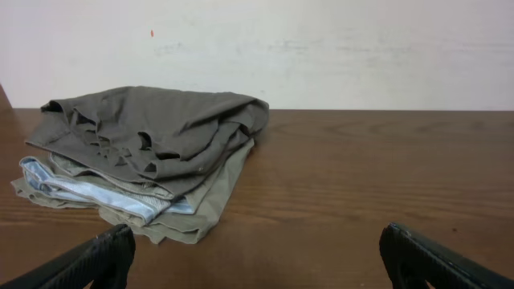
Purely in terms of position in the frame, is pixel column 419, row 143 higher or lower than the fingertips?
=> higher
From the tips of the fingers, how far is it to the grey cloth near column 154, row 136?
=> 24.8 cm
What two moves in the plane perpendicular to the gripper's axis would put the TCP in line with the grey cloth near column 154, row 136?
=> 12.3 cm to the left, then 5.3 cm down
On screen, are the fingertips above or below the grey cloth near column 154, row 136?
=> below
